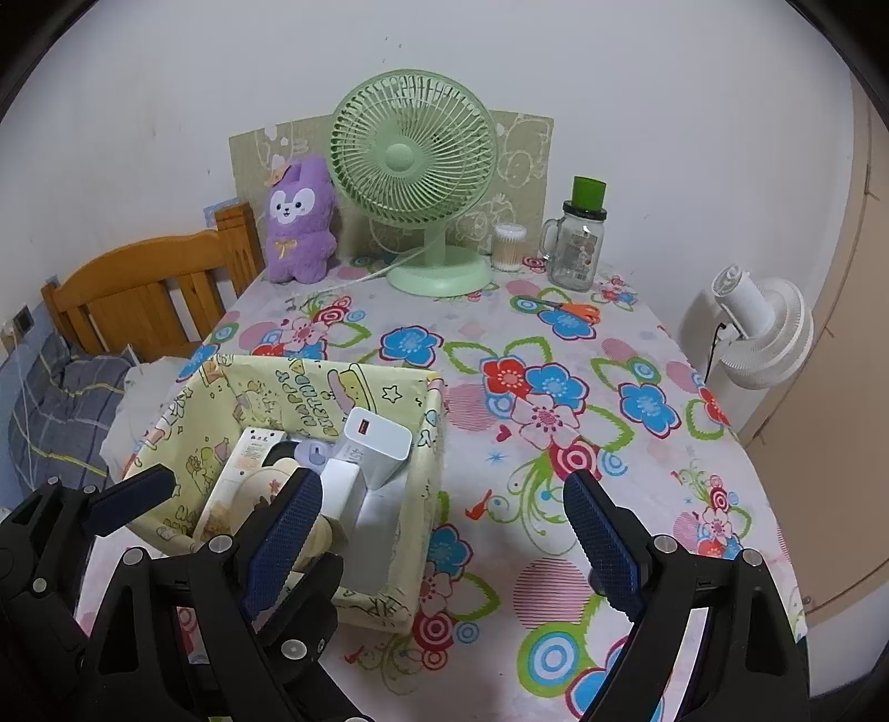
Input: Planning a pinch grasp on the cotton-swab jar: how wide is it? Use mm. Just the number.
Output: 58
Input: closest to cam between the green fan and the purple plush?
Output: green fan
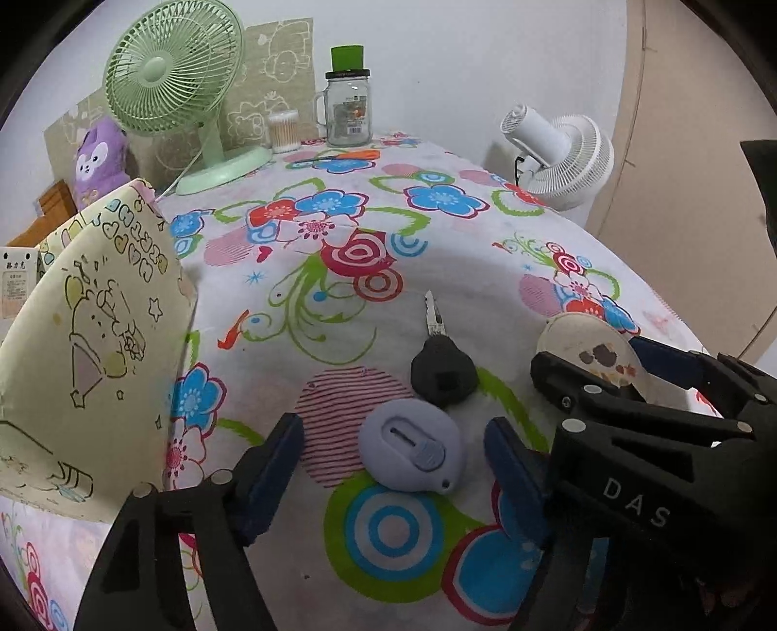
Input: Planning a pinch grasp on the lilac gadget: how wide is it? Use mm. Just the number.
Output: 41
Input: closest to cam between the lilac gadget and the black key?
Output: lilac gadget
